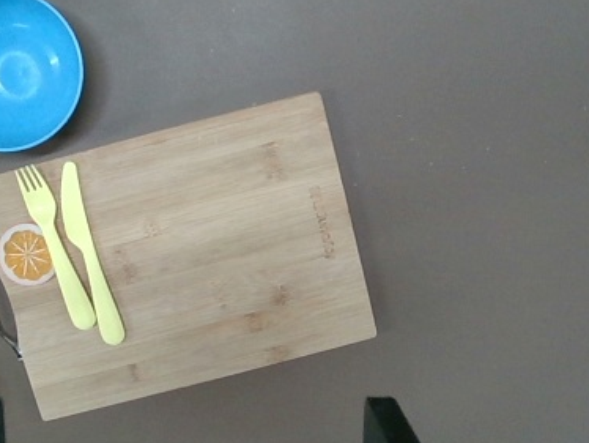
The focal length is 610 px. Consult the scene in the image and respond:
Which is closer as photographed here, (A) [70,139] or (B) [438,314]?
(A) [70,139]

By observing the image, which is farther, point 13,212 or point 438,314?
point 438,314

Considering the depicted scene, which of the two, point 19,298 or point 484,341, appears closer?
point 19,298

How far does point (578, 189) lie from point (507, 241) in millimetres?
83

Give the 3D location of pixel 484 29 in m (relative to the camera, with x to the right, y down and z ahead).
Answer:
(0.174, -0.178, 0.574)

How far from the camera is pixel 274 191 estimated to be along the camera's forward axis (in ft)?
1.837

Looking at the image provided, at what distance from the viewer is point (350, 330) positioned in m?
0.592

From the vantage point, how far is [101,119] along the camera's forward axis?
1.770 ft

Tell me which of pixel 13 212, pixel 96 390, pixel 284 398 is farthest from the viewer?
pixel 284 398

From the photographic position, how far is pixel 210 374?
58.1 centimetres

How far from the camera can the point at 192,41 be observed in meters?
0.539

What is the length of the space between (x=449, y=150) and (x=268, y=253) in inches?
7.67

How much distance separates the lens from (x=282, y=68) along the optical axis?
0.554 metres

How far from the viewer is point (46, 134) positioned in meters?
0.488

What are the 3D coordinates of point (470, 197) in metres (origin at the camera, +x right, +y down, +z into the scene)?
(0.164, -0.023, 0.598)

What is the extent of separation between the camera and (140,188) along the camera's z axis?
0.543 m

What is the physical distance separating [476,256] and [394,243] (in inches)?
3.17

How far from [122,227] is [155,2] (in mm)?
207

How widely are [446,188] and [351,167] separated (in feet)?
0.303

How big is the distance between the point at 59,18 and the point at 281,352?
358mm

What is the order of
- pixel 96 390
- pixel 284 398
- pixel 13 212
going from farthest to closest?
pixel 284 398 > pixel 96 390 > pixel 13 212

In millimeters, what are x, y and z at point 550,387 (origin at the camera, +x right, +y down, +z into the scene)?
(249, 161, 641)

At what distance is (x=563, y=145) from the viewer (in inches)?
23.70
